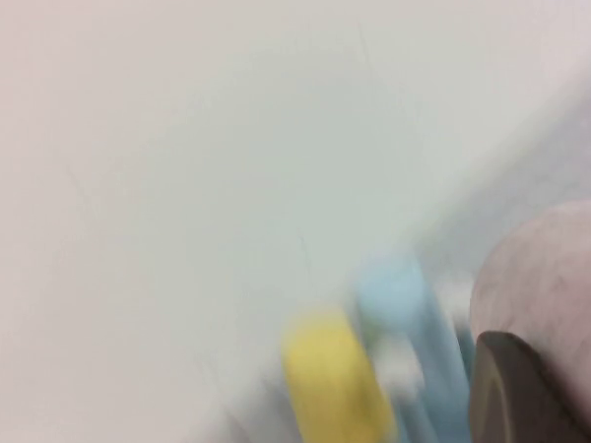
Say the depth of the point at (x=433, y=109). I need it in centimeters. -> 68.0 centimetres
Say the depth of the point at (x=106, y=198). I need it in centimeters. -> 48.2 centimetres
Say the depth of the point at (x=168, y=80). I need it in centimeters. -> 48.4 centimetres
Say the depth of the point at (x=266, y=237). I need it in centimeters. -> 58.7 centimetres
Say the depth of the point at (x=176, y=438). I need it in centimeters. -> 58.2 centimetres
